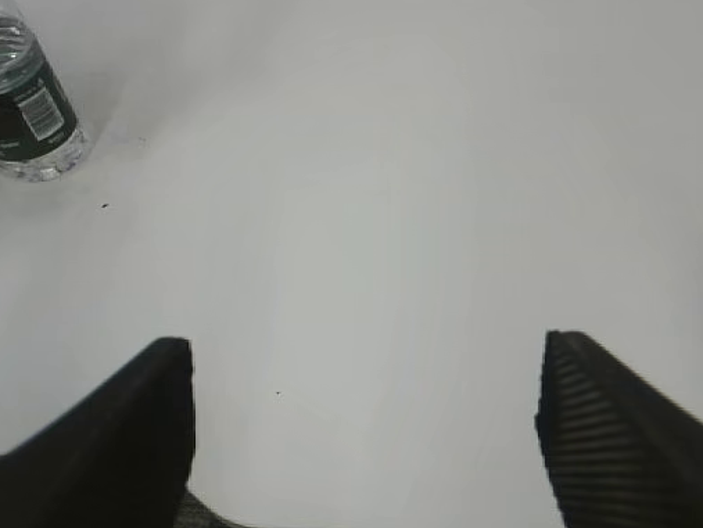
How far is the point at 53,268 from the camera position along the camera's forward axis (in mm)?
423

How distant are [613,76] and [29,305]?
424mm

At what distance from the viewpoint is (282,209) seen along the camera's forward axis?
44.1 cm

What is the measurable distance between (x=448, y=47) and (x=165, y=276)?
10.92 inches

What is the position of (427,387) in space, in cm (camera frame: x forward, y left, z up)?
(36.8, -4.1, -6.7)

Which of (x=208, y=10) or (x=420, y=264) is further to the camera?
(x=208, y=10)

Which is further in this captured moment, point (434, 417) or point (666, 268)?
point (666, 268)

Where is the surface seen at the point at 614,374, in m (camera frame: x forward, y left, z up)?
(0.099, -0.039, -0.016)

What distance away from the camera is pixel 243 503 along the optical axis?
1.114 feet

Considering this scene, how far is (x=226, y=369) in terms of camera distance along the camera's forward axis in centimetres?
38.0

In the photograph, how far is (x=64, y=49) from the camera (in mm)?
540

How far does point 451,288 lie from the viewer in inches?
15.82

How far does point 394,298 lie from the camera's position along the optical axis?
1.312 ft

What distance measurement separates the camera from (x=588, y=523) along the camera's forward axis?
0.101 meters

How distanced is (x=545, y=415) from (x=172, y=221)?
359 millimetres

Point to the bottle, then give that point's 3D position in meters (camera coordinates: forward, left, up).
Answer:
(6, 90), at (0.402, 0.200, 0.101)

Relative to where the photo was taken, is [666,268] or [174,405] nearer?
[174,405]

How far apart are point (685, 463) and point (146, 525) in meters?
0.073
